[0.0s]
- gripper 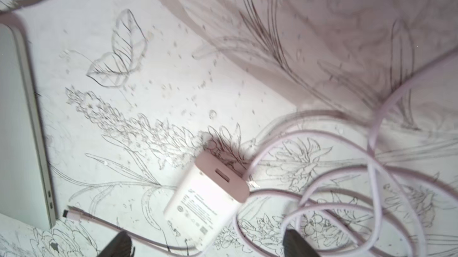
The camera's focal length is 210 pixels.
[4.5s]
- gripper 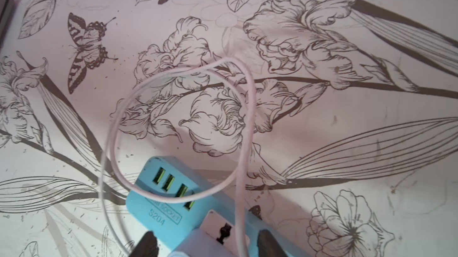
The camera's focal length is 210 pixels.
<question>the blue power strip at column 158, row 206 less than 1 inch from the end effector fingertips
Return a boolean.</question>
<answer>false</answer>
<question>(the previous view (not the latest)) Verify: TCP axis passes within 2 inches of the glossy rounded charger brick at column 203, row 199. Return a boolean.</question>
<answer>true</answer>
